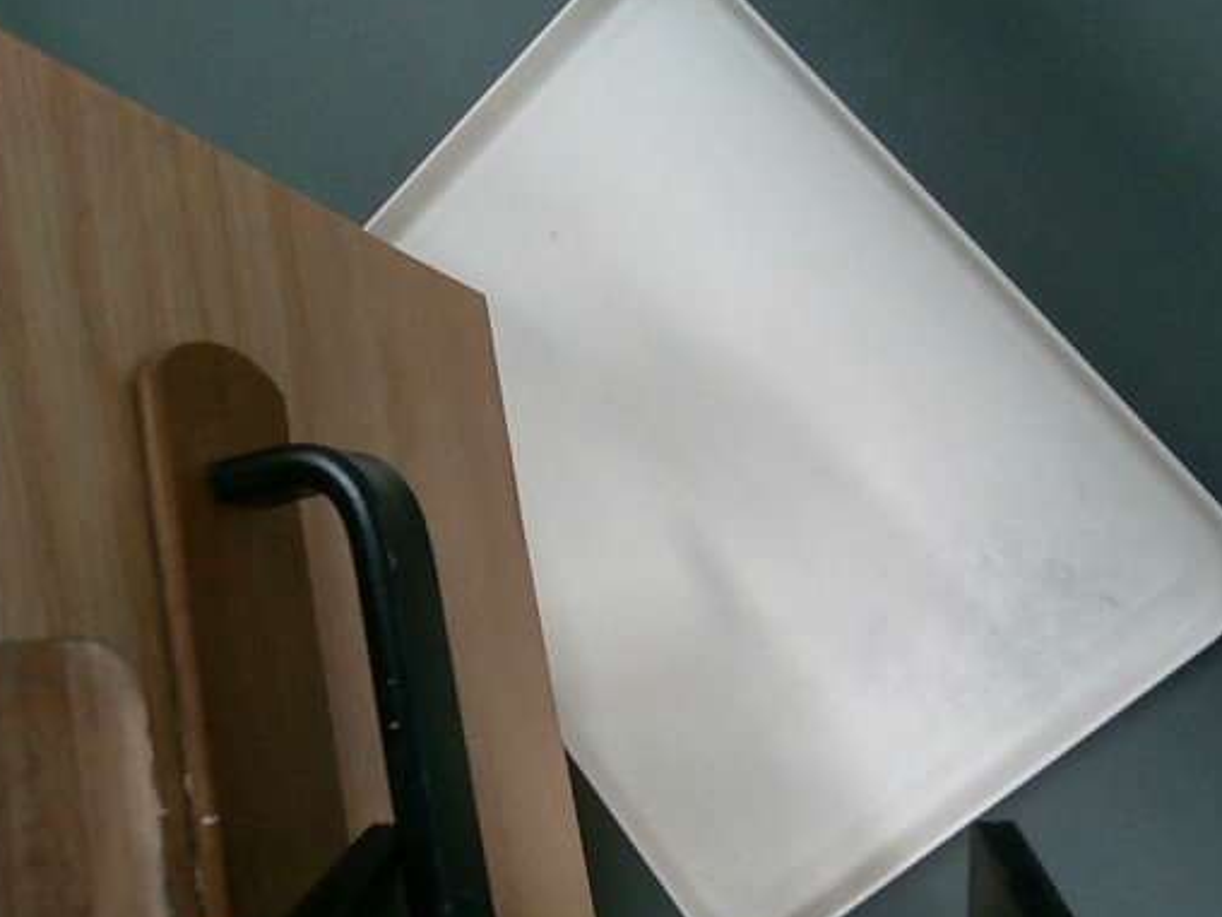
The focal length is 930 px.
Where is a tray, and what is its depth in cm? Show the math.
Pixel: (807, 472)
Endpoints: (434, 152), (1021, 786)
Span in the image = √((1021 − 434)² + (786 − 152)²) = 864 px
Real span ≈ 38.7 cm
Depth = focal length × real span ÷ span in the image = 930 × 38.7 ÷ 864 = 41.7 cm
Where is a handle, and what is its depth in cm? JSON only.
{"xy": [410, 689], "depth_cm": 13.3}
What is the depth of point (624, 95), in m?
0.418
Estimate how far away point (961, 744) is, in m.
0.368
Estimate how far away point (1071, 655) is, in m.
0.357
